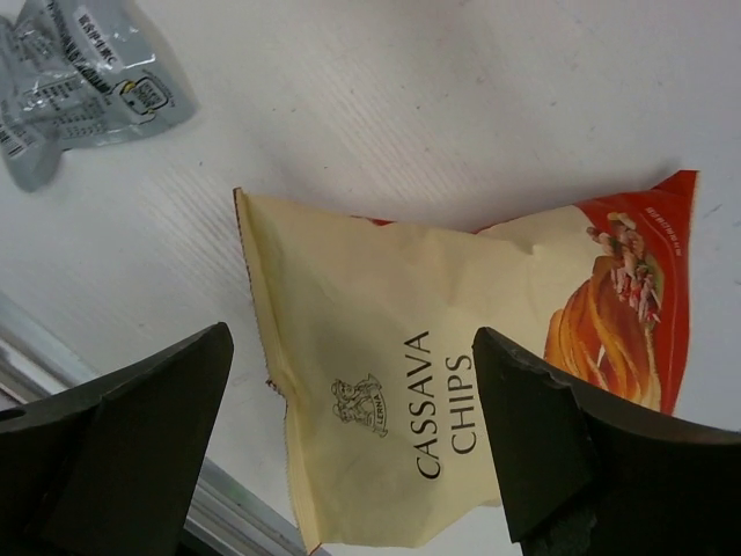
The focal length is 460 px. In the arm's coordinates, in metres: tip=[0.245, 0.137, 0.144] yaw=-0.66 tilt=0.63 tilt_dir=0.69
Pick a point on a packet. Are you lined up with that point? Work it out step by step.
Packet: pixel (372, 309)
Spot straight below the gripper: (340, 297)
Gap right in the image ≈ 0.014 m
Gap up in the image ≈ -0.005 m
Image right, in the arm's axes = (cos(yaw), sin(yaw)) = (cos(-0.66), sin(-0.66)) = (0.790, -0.613)
Image up, in the arm's axes = (-sin(yaw), cos(yaw)) = (0.613, 0.790)
Move = gap right · image right + gap up · image up = 0.014 · (0.790, -0.613) + (-0.005) · (0.613, 0.790) = (0.008, -0.013) m
Goal = tip + move = (0.245, 0.137) + (0.008, -0.013) = (0.253, 0.124) m
Distance to move = √(0.008² + (-0.013)²) = 0.015 m
Lined up (within 0.02 m)? 0.015 < 0.02, so yes
